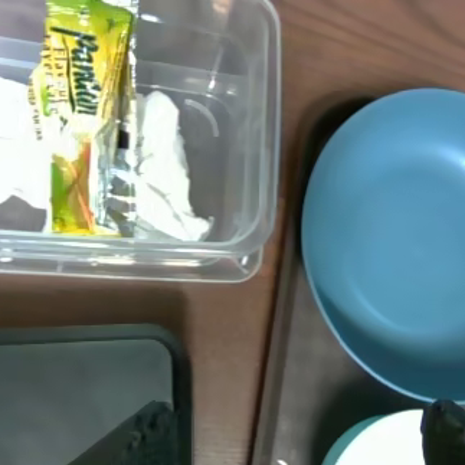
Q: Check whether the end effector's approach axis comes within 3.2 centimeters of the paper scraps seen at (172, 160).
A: no
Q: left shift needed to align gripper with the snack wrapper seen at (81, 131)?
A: yes
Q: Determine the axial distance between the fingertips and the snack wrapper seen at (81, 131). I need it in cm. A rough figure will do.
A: 18 centimeters
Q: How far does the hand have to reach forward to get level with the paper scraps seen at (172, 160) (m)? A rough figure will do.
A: 0.20 meters
